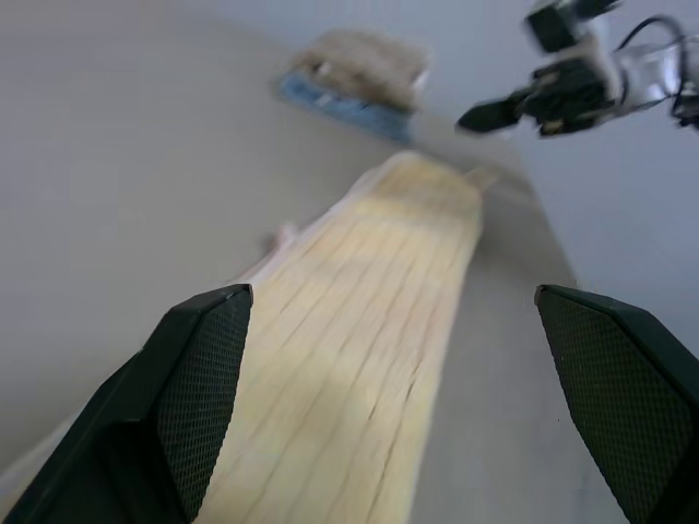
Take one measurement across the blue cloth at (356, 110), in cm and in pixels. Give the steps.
Real span ≈ 15.0 cm
Endpoints: (281, 82), (409, 130)
Apparent span = √((409 − 281)² + (130 − 82)²) = 137 px
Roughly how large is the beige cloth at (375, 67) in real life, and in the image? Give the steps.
Real span ≈ 12.9 cm
Endpoints: (306, 49), (424, 81)
Apparent span = √((424 − 306)² + (81 − 49)²) = 122 px
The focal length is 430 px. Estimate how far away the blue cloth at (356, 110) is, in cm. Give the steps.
Distance from the camera = focal length × real span ÷ apparent span = 430 × 15.0 ÷ 137 = 47.1 cm
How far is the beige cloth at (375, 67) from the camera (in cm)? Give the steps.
Distance from the camera = focal length × real span ÷ apparent span = 430 × 12.9 ÷ 122 = 45.5 cm
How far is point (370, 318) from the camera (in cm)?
23.2
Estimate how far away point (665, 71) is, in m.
0.355
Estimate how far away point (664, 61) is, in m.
0.354
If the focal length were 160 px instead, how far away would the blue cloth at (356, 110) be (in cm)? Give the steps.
Distance from the camera = focal length × real span ÷ apparent span = 160 × 15.0 ÷ 137 = 17.5 cm
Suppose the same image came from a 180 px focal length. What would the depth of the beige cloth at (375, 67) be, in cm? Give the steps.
Distance from the camera = focal length × real span ÷ apparent span = 180 × 12.9 ÷ 122 = 19.0 cm
